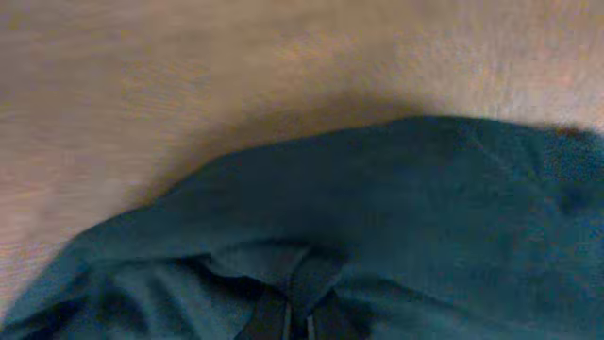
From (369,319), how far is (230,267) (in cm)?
7.0

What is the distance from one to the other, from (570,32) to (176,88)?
21.9 centimetres

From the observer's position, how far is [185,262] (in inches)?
5.97

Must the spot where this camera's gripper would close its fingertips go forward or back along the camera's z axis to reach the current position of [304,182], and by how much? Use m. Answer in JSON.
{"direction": "forward", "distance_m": 0.061}

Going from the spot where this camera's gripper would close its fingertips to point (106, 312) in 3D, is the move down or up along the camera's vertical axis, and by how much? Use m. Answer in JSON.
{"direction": "down", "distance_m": 0.040}

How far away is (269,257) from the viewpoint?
14.2cm

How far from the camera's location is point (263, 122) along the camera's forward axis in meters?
0.172

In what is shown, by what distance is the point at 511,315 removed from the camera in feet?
0.470

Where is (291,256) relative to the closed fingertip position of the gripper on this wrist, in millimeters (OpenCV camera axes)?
(-4, 6, 48)

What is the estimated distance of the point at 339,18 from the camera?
0.171 m

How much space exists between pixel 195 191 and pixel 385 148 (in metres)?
0.100

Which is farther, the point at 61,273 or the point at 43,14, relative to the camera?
the point at 43,14

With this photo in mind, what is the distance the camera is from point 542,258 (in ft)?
0.488

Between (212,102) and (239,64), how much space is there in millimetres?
26

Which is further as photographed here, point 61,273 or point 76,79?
point 76,79

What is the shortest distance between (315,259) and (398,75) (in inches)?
4.26

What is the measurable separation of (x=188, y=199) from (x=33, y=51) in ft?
0.438

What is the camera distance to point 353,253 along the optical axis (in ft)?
0.479

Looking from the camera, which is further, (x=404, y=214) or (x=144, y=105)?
(x=144, y=105)

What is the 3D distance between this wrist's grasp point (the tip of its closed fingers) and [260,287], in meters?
0.057

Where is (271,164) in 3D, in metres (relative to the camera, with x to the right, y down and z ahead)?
(-0.016, -0.003, 0.160)

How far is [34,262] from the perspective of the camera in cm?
17.8

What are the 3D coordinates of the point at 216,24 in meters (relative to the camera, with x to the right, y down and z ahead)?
(-0.049, -0.084, 0.174)

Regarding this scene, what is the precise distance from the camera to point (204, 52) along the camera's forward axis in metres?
0.174

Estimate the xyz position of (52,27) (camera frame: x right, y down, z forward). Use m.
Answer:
(-0.147, -0.084, 0.179)
